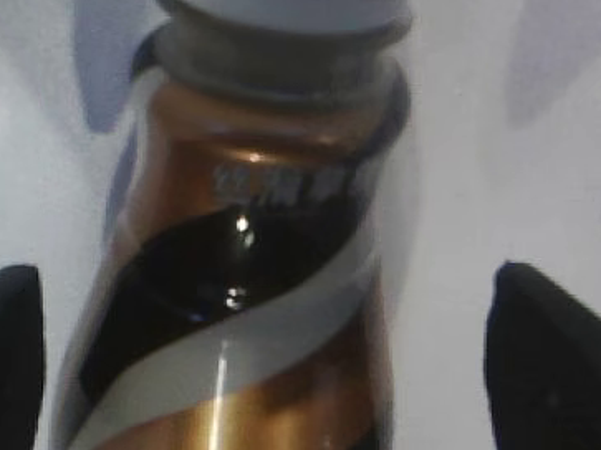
What's the camera's distance to the bottle at (225, 392)? A rough figure will do.
The camera is 106 mm from the bottle at (225, 392).
how far sideways is the bottle at (225, 392) from the tool tip
A rough figure will do.
Something like 6 mm left.
